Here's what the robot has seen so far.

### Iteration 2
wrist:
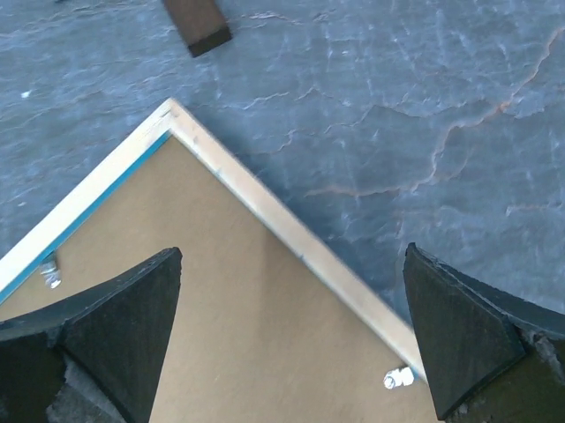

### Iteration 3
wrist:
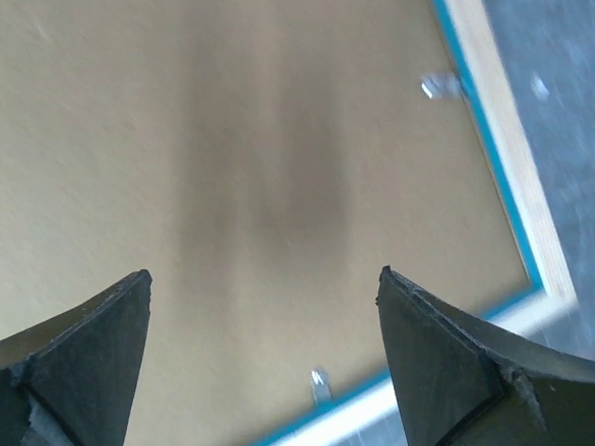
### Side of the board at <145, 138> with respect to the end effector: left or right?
left

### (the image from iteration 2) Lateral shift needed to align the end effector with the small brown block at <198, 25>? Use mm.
left 61 mm

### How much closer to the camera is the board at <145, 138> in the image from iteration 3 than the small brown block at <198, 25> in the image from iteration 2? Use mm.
57 mm

